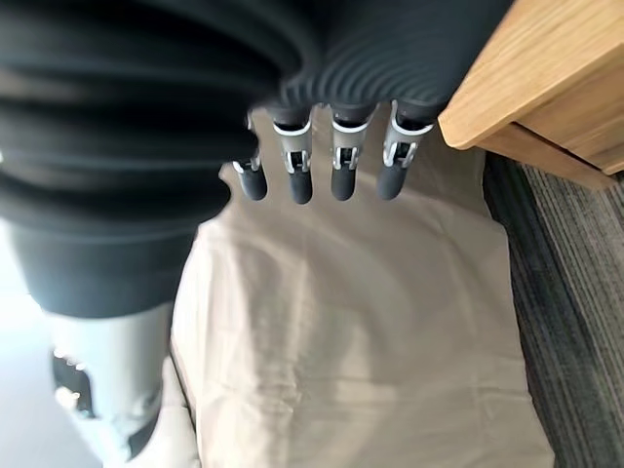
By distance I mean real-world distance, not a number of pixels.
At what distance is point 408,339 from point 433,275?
0.363ft

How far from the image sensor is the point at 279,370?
0.329m

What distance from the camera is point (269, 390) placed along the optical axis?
32.4 centimetres

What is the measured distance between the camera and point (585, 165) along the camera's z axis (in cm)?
41.4

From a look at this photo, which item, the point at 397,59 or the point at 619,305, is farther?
the point at 619,305

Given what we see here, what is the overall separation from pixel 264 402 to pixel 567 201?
2.292 feet

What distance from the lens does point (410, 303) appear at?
0.421m

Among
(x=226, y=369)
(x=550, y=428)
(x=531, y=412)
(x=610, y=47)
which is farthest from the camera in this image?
(x=550, y=428)

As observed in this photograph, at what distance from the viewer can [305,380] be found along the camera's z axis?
0.334 m

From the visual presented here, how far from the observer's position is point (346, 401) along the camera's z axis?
34.6 centimetres

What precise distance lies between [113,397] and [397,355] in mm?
378

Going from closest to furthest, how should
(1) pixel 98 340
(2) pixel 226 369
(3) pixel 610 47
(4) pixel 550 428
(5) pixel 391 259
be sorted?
1. (1) pixel 98 340
2. (3) pixel 610 47
3. (2) pixel 226 369
4. (5) pixel 391 259
5. (4) pixel 550 428

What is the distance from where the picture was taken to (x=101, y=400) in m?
0.065

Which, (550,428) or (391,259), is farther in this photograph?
(550,428)

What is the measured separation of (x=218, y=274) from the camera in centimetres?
36.1

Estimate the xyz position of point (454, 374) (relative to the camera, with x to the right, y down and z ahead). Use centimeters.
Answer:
(22.0, 17.6, 43.0)

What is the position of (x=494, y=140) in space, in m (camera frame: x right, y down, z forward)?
(0.199, -0.109, 0.309)

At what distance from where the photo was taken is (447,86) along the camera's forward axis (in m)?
0.078

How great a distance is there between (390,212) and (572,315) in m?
0.507

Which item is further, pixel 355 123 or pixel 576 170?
pixel 576 170

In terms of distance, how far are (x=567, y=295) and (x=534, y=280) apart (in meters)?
0.064

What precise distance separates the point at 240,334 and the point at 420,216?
0.319m

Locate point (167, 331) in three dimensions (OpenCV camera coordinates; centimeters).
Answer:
(-3.0, 1.9, 7.0)
